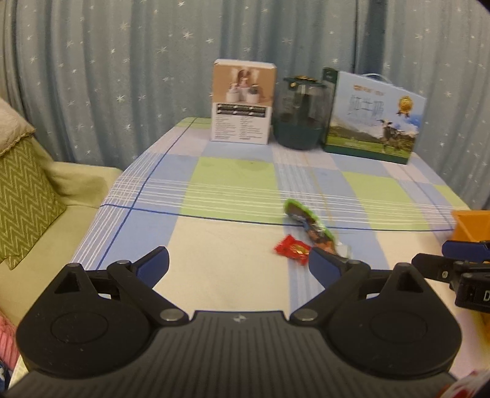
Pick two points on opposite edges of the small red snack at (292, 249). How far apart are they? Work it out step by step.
Physical span ≈ 2.4 cm
Edge pixels: (289, 258), (297, 240)
Span in the image = √((297 − 289)² + (258 − 240)²) = 20 px
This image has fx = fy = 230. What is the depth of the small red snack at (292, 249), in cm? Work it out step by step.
Distance = focal length × physical span ÷ span in the image = 230 × 2.4 ÷ 20 = 27.6 cm
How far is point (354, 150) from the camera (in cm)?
51.5
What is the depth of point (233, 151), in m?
0.487
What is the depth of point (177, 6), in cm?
50.9
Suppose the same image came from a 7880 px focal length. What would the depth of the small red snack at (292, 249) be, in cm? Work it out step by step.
Distance = focal length × physical span ÷ span in the image = 7880 × 2.4 ÷ 20 = 945.6 cm
